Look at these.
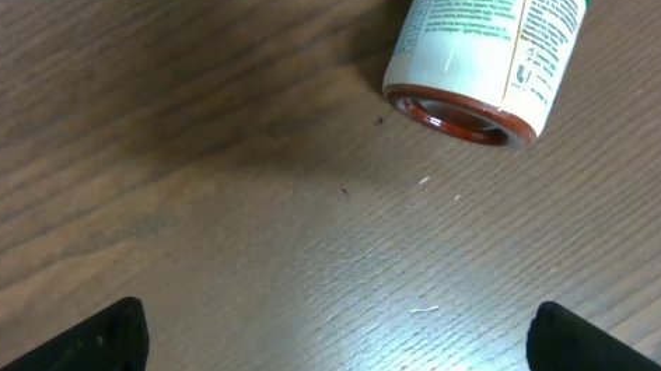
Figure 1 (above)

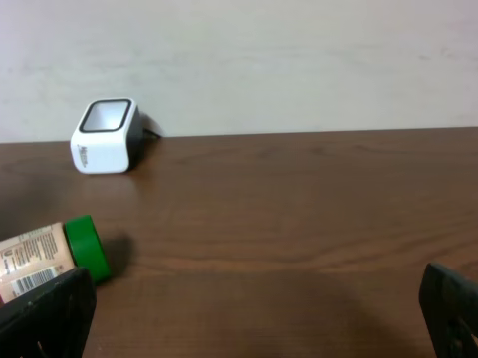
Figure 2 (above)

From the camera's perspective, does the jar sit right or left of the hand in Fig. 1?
right
